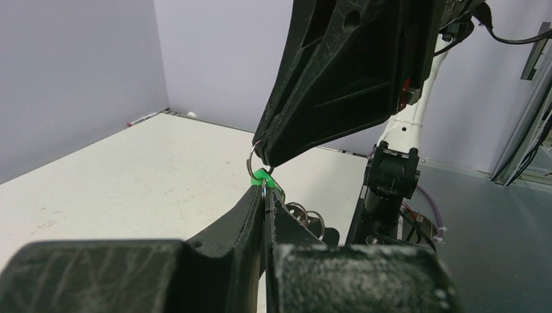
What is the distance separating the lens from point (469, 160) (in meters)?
0.702

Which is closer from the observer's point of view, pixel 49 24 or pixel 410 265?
pixel 410 265

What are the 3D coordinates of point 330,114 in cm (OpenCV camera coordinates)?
(3.0, -2.5, 15.3)

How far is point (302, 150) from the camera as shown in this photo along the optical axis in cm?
15.8

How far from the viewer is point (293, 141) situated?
0.152 meters

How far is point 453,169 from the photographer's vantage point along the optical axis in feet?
2.323

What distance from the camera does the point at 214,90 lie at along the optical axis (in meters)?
0.932

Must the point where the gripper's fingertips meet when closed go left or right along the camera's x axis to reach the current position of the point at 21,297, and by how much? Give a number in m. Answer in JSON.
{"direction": "left", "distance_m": 0.022}

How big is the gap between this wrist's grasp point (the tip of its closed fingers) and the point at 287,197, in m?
0.445

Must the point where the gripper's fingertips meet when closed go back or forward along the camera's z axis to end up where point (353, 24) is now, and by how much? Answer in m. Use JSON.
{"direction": "back", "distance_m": 0.023}

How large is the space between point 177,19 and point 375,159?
76.3 cm

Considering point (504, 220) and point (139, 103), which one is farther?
point (139, 103)

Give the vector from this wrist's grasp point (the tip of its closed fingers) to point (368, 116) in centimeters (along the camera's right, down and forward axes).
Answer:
(5.9, -4.2, 1.4)

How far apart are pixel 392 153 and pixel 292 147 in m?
0.342

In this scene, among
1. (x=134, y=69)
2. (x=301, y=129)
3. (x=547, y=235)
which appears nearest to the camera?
(x=301, y=129)

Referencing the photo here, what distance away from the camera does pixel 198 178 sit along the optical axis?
636mm

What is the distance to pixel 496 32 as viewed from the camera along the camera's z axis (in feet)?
1.882

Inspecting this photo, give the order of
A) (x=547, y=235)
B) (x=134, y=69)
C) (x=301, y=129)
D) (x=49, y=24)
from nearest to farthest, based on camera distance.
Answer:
(x=301, y=129)
(x=547, y=235)
(x=49, y=24)
(x=134, y=69)

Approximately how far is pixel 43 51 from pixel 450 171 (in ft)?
3.312

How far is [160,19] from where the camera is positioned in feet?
2.943

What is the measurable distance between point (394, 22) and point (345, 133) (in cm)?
6.0

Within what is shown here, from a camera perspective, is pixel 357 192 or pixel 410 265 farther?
pixel 357 192

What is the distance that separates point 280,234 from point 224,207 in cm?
48.7

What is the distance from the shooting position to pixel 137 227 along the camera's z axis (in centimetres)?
49.8

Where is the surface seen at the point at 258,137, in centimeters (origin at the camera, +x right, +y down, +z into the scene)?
(-0.9, -1.3, 15.8)

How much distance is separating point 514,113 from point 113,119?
1.053 meters

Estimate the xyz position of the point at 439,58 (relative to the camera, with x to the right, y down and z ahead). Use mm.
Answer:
(253, -155, 426)
